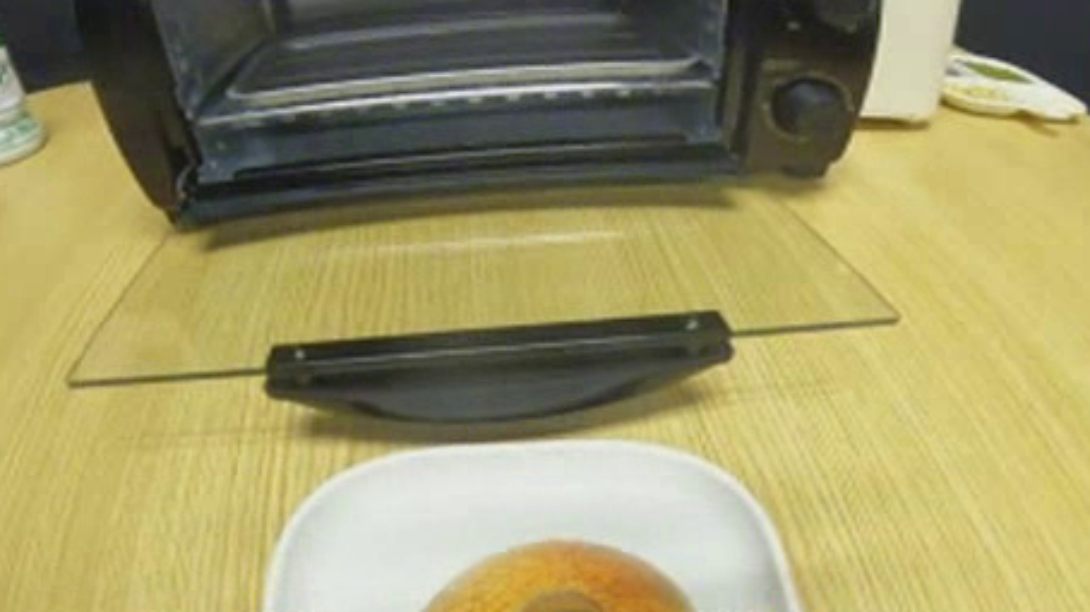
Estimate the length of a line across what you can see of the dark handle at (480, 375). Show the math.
True size ≈ 15.8 cm
Opposite edges: (267, 392), (732, 356)
Size in pixels = √((732 - 267)² + (392 - 356)²) = 466 px
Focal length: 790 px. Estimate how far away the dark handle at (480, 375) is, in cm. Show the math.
Distance from the camera = focal length · true size / size in pixels = 790 · 15.8 / 466 = 26.8 cm
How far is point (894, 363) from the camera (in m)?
0.310
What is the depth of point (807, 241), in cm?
37.7
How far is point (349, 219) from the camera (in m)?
0.407
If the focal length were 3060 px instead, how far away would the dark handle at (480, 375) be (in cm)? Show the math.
Distance from the camera = focal length · true size / size in pixels = 3060 · 15.8 / 466 = 103.8 cm
